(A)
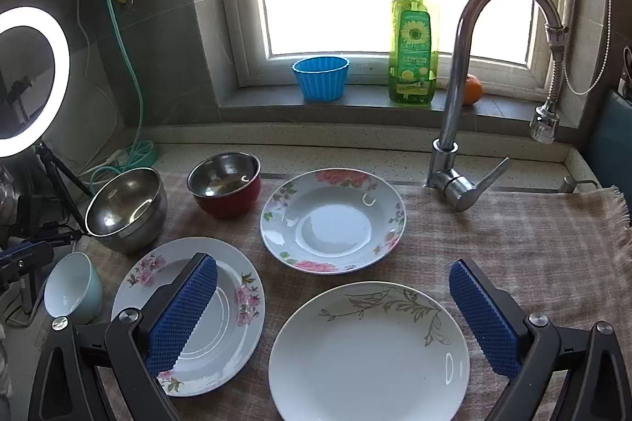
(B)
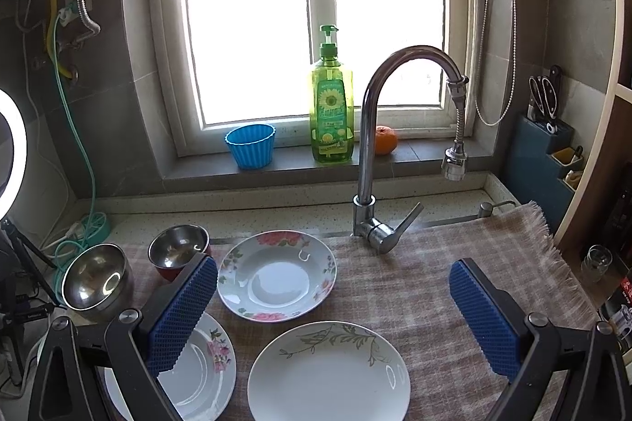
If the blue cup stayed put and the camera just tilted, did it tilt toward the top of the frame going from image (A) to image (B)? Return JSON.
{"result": "yes"}
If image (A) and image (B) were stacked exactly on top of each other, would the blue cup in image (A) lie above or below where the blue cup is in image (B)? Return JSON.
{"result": "above"}
